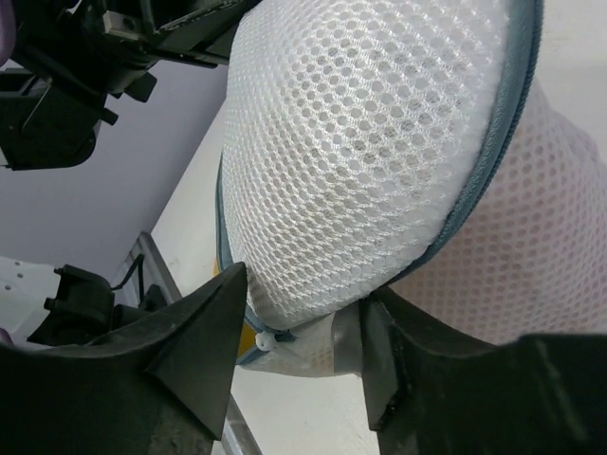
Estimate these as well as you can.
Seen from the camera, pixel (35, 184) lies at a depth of 61.6 cm.
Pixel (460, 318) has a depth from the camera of 13.4 cm.
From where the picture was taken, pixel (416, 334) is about 7.8 cm away.
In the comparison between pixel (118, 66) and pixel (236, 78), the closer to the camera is pixel (236, 78).
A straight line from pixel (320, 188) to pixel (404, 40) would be 4.1 cm long.
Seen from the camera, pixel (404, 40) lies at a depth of 8.5 cm.
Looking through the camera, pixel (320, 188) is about 10.0 cm away.
